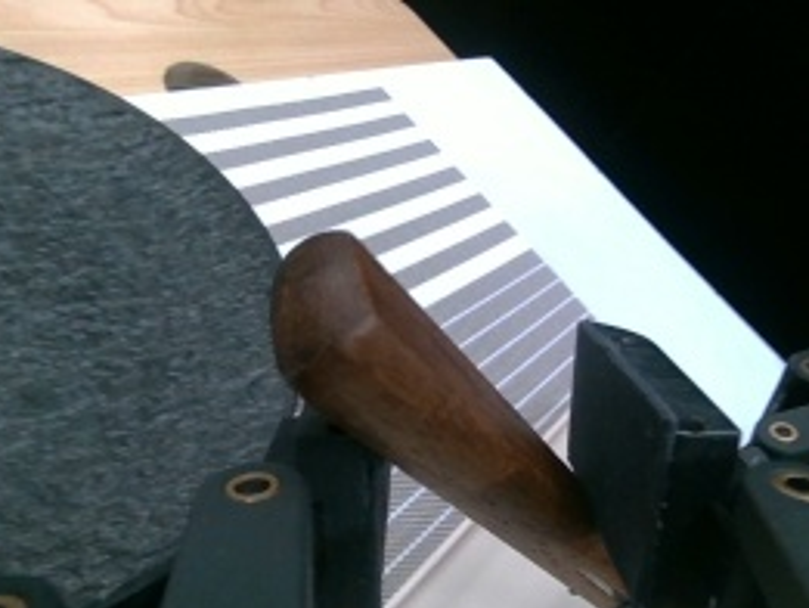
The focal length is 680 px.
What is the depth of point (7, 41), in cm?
30.9
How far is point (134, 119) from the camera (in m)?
0.257
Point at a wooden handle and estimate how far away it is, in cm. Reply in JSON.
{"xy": [376, 367], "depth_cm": 7.8}
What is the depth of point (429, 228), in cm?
35.3
